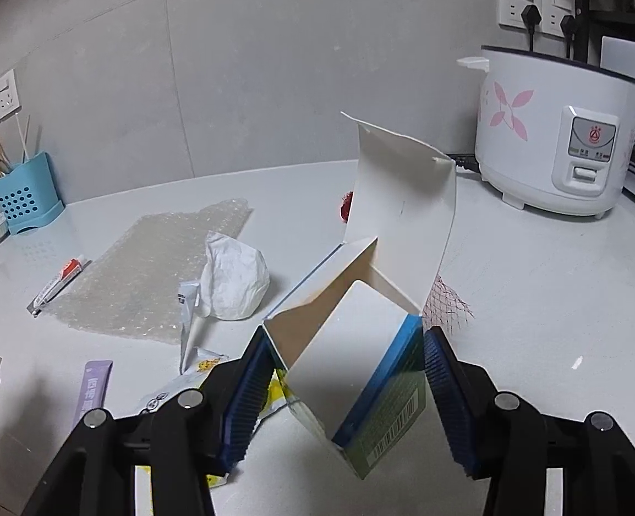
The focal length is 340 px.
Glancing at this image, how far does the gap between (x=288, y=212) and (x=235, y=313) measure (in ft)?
0.593

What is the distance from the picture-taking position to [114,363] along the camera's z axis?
239 millimetres

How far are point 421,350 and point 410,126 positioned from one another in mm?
476

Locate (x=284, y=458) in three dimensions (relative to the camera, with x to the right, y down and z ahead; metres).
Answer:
(-0.022, 0.116, 0.173)

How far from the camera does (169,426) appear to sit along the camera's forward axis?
6.5 centimetres

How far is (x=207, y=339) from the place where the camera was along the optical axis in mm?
257

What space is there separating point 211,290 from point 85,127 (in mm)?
488

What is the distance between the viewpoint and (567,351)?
0.646ft

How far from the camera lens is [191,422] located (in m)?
0.068

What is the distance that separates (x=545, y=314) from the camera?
0.230 meters

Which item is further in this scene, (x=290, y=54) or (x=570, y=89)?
(x=290, y=54)

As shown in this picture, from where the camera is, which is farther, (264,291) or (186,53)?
(186,53)

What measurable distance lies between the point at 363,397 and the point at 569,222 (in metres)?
0.399

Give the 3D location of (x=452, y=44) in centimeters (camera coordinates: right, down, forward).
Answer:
(19.9, -33.0, 41.5)

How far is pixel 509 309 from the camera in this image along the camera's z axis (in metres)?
0.243

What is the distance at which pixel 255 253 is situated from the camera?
260 mm

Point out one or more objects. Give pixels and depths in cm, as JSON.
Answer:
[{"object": "rice cooker", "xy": [553, 135], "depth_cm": 27.8}, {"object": "green box", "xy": [361, 350], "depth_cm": 9.0}, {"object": "purple sachet", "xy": [94, 388], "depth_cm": 21.4}, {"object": "bubble wrap", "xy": [152, 267], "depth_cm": 34.2}, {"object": "crumpled paper", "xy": [234, 278], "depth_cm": 25.9}, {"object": "tabletop", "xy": [564, 289], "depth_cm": 24.9}]

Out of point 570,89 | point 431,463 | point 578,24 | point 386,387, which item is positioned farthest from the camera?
point 578,24
